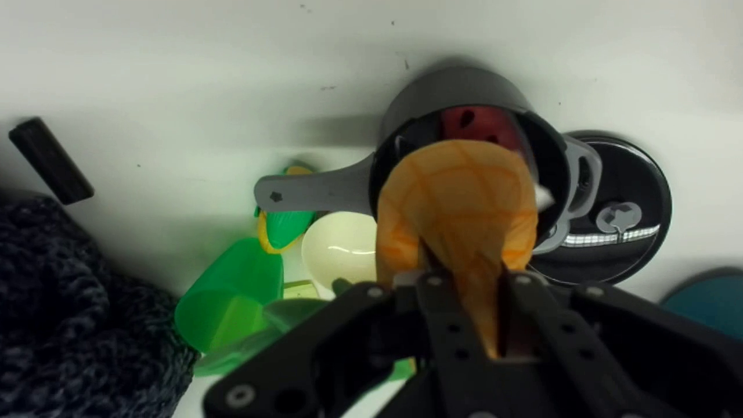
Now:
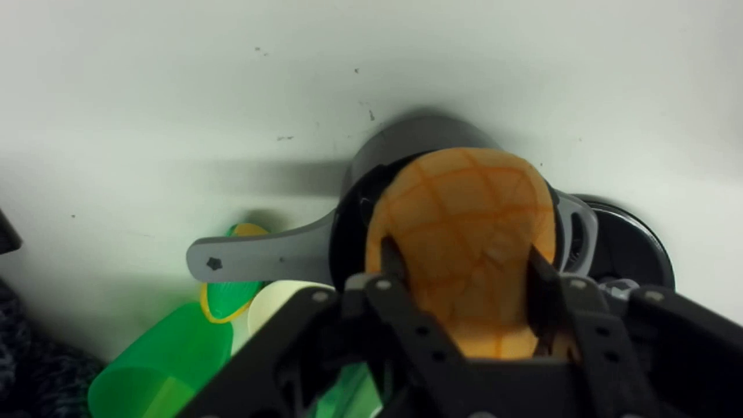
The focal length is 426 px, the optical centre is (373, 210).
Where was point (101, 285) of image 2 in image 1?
[165, 226]
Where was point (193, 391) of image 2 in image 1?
[260, 306]
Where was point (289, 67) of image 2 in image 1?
[331, 21]
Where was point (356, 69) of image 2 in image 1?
[392, 22]
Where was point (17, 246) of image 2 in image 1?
[91, 194]
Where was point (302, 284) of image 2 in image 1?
[346, 218]
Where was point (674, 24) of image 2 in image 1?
out of view
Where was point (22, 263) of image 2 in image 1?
[94, 209]
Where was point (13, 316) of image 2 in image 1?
[93, 254]
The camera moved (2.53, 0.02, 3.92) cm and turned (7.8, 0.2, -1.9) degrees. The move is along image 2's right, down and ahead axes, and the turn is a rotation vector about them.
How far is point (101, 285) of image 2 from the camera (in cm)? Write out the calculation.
Same point in image 1: (165, 226)
Lens distortion: small
Without the rotation = (165, 226) rotated by (-7.8, -0.2, 1.9) degrees = (159, 278)
Disparity in x = 159 - 101 = 58 px
Pixels from centre = 159 - 373 = -214 px
Depth = (focal length * move right - pixels from centre * move ahead) / disparity = (426 * 2.53 - (-214) * 3.92) / 58 = (1077.78 - (-838.88)) / 58 = 1916.66 / 58 = 33.0 cm
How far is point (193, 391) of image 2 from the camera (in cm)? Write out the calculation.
Same point in image 1: (260, 306)
Lens distortion: small
Without the rotation = (260, 306) rotated by (-7.8, -0.2, 1.9) degrees = (250, 365)
Disparity in x = 250 - 193 = 57 px
Pixels from centre = 250 - 373 = -123 px
Depth = (focal length * move right - pixels from centre * move ahead) / disparity = (426 * 2.53 - (-123) * 3.92) / 57 = (1077.78 - (-482.16)) / 57 = 1559.94 / 57 = 27.4 cm
